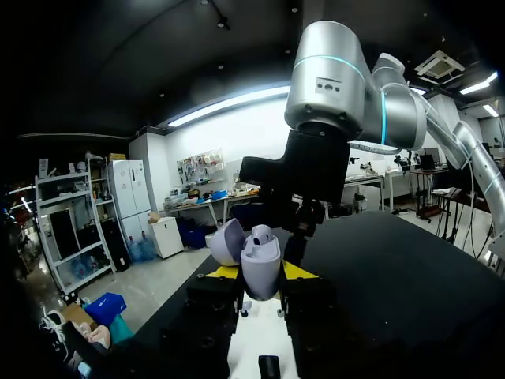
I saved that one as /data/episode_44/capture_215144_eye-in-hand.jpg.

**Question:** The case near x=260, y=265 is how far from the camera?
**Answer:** 0.09 metres

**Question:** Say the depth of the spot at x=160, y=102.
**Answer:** 2.74 metres

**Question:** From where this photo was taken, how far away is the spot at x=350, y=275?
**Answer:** 0.28 metres

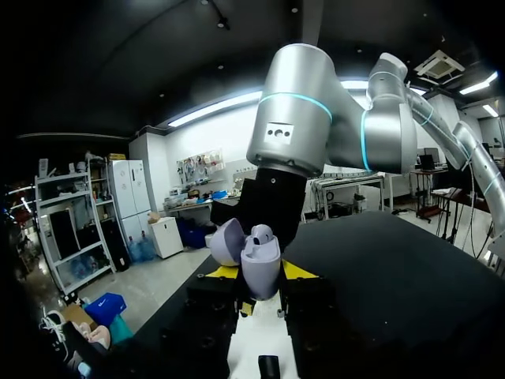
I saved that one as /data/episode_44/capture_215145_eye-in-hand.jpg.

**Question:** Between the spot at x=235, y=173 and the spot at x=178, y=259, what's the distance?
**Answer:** 1.89 metres

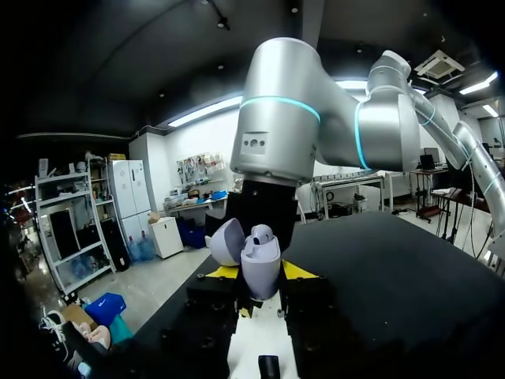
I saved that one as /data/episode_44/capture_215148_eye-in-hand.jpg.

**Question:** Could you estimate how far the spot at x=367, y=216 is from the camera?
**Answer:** 0.57 metres

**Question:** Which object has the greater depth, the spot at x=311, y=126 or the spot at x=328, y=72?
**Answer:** The spot at x=328, y=72

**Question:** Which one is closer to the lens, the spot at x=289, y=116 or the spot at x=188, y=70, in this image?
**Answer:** The spot at x=289, y=116

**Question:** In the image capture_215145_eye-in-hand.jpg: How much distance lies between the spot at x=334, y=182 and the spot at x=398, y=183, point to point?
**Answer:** 2.06 metres

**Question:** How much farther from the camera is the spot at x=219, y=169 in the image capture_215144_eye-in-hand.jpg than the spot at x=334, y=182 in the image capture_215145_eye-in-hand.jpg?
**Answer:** 1.08 metres

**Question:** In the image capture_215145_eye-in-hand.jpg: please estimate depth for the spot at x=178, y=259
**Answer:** 2.24 metres

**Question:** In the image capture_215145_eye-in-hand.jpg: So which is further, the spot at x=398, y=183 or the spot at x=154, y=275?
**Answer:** The spot at x=398, y=183

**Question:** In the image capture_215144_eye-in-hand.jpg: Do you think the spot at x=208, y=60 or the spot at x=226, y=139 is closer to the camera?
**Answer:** The spot at x=208, y=60

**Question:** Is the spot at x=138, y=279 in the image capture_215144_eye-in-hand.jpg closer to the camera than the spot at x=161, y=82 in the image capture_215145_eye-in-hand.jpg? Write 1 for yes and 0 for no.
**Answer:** 1

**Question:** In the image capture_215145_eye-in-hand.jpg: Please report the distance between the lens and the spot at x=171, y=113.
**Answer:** 2.79 metres

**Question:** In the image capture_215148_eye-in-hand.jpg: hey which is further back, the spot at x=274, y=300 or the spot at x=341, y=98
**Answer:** The spot at x=274, y=300

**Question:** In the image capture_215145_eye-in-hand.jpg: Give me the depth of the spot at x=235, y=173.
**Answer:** 3.18 metres

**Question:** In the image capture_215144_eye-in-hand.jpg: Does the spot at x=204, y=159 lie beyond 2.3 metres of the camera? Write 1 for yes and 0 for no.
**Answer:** 1

